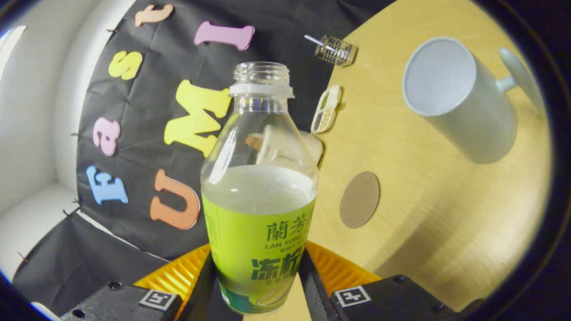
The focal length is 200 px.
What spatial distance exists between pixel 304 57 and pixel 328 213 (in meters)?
0.717

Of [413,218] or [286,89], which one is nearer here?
[286,89]

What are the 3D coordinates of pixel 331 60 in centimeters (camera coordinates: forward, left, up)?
(52.5, -15.2, 34.9)

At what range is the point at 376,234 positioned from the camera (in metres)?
0.249

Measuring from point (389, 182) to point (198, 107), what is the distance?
0.817 metres

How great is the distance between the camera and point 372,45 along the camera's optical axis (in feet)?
1.429

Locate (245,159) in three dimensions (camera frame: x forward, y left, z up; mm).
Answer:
(82, 16, 0)

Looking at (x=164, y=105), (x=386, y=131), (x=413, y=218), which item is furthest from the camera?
(x=164, y=105)

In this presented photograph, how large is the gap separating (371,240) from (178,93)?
0.949 meters

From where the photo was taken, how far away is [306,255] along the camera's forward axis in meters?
0.112

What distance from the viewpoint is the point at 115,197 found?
0.809 metres

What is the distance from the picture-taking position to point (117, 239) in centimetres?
72.2

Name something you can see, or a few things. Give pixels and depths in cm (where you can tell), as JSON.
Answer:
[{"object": "light wooden table", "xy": [444, 214]}, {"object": "juice bottle", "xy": [259, 195], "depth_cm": 7.8}, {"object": "black cloth wall", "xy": [178, 60], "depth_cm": 72.7}]

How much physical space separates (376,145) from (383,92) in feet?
0.448

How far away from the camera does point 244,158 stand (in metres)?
0.082

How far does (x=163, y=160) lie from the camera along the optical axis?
0.827m

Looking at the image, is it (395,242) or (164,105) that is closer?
(395,242)

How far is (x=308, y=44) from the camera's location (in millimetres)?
730
